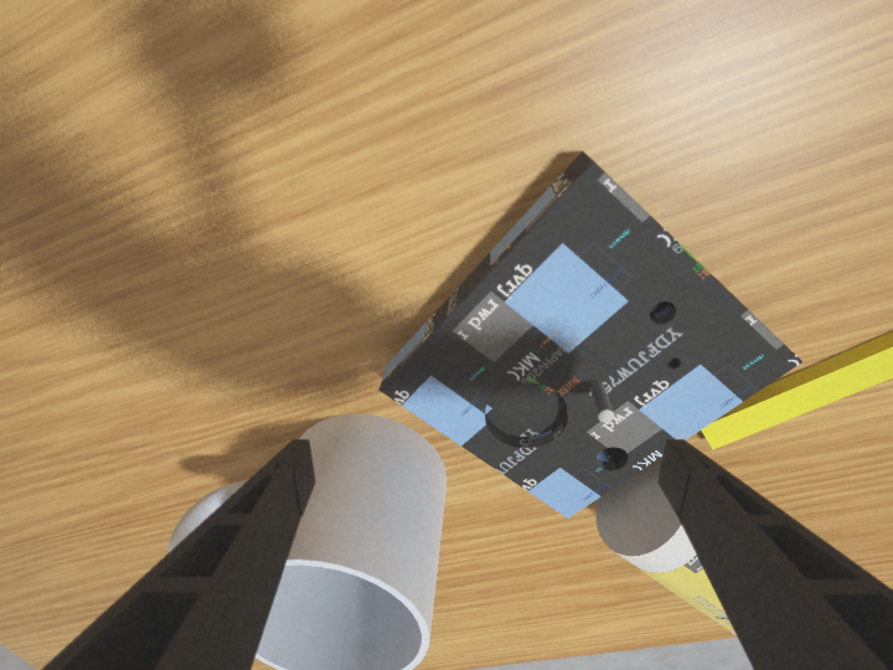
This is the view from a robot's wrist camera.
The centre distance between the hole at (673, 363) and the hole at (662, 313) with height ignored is 2 centimeters.
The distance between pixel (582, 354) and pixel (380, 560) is 11 centimeters.
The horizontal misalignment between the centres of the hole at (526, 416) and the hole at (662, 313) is 7 centimeters.
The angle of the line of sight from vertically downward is 30°.
